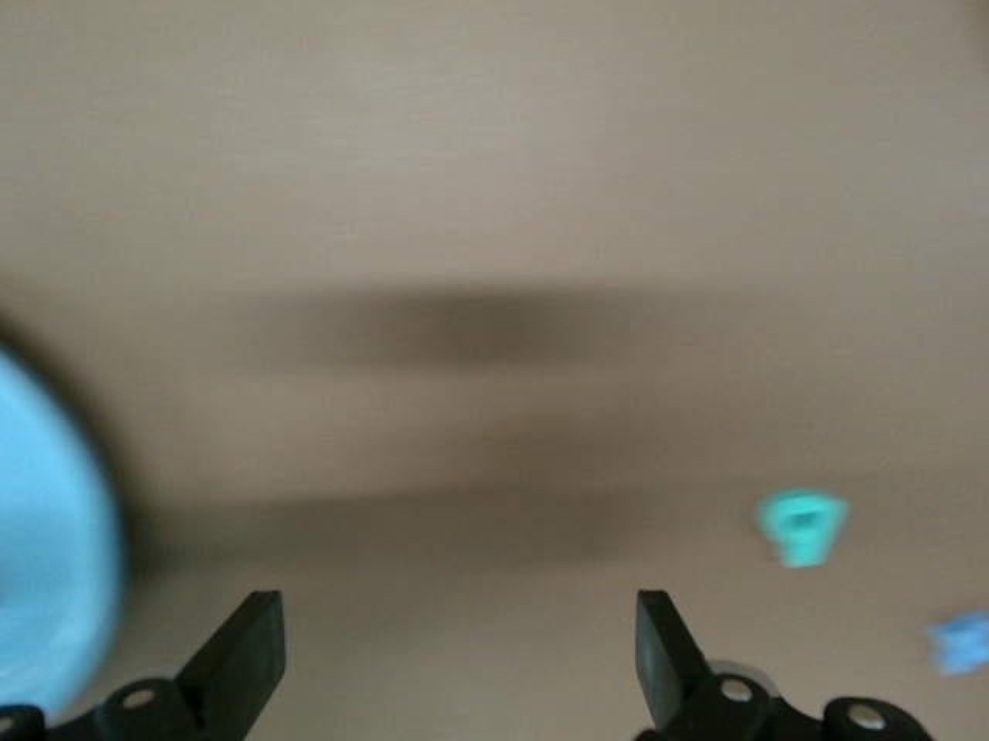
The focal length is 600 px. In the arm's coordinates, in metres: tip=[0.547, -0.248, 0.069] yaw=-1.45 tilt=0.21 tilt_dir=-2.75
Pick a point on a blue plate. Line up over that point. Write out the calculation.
Blue plate: at (59, 528)
Spot straight below the gripper: (461, 476)
Error right in the picture ≈ -0.151 m
Error up in the picture ≈ -0.009 m
Picture right, in the arm's axes = (cos(yaw), sin(yaw)) = (cos(-1.45), sin(-1.45)) = (0.121, -0.993)
Picture up, in the arm's axes = (-sin(yaw), cos(yaw)) = (0.993, 0.121)
Move = error right × picture right + error up × picture up = -0.151 × (0.121, -0.993) + (-0.009) × (0.993, 0.121) = (-0.027, 0.149) m
Goal = tip + move = (0.547, -0.248) + (-0.027, 0.149) = (0.520, -0.099) m
Length of the move = √((-0.027)² + 0.149²) = 0.151 m
Lined up before moving (within 0.02 m)? 0.151 ≥ 0.02, so no
